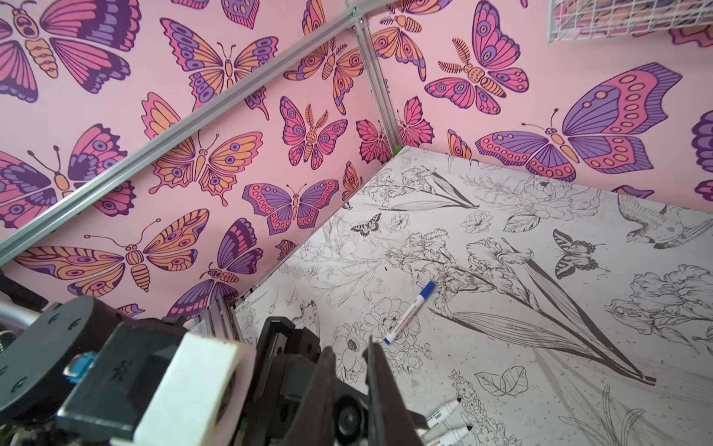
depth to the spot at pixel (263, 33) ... 0.575 meters
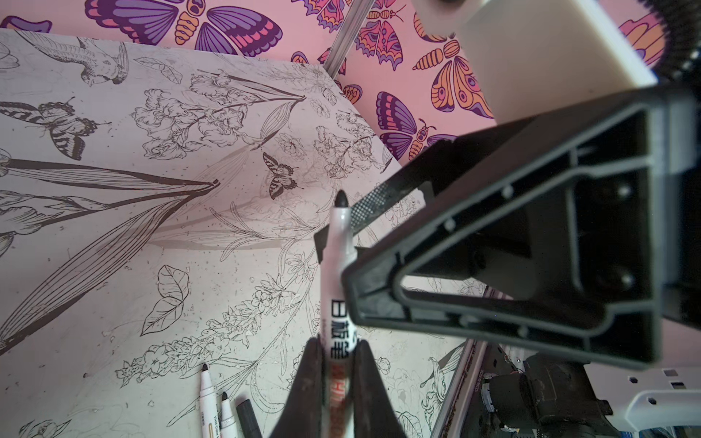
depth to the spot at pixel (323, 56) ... 0.714 meters
